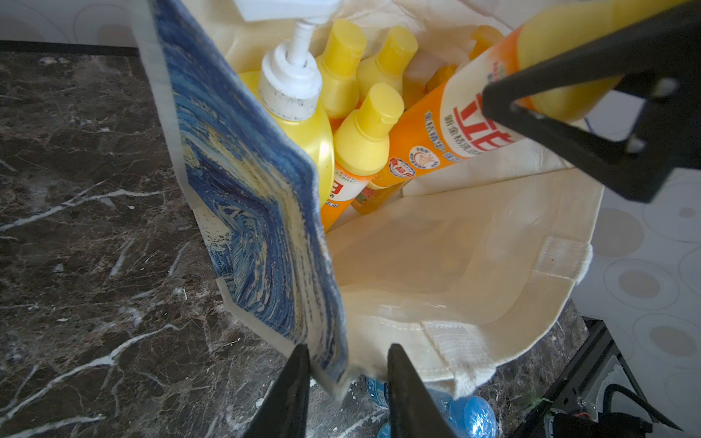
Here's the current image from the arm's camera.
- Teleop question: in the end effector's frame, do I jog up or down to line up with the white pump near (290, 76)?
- You'd move up.
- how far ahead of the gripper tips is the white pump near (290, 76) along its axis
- Close to 3.3in.
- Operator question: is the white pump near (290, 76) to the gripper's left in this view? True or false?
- true
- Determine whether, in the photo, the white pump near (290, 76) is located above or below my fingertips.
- The white pump near (290, 76) appears above the fingertips in the photo.
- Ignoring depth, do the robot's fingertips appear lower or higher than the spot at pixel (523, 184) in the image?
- In the image, the robot's fingertips appear lower than the spot at pixel (523, 184).
